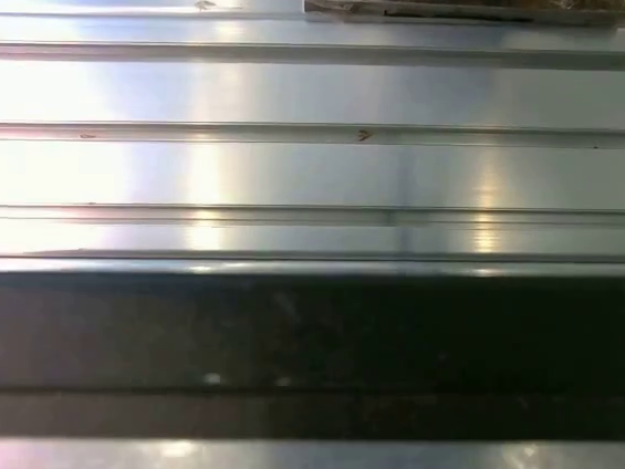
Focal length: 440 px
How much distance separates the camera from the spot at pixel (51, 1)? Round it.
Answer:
22 cm
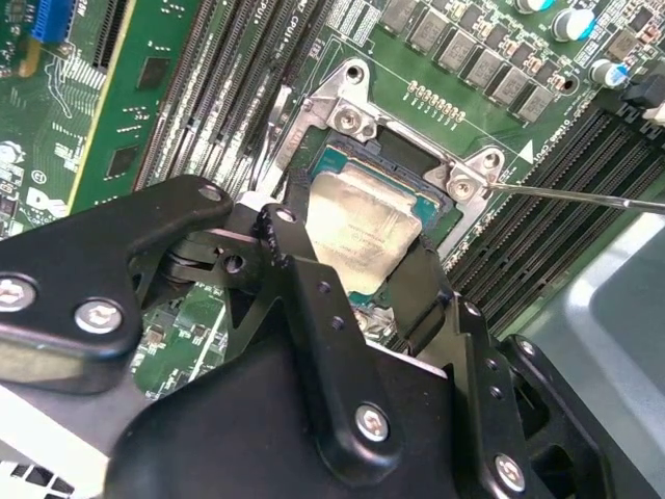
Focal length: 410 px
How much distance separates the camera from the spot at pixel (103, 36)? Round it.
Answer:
12 cm
